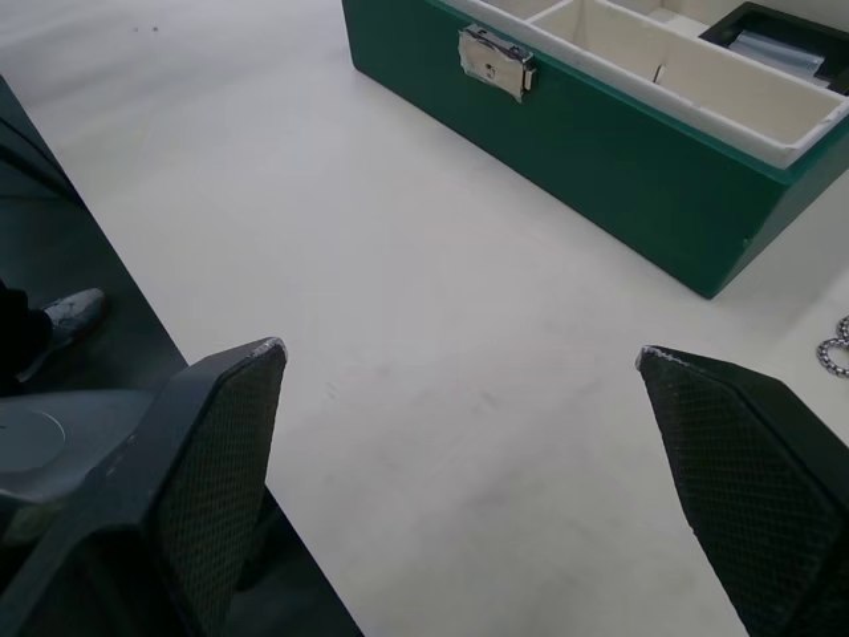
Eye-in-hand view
Question: Please tell me the depth of the box clasp as seen from the camera. Report lengths in centimeters. No need to be exact.
Answer: 20 centimeters.

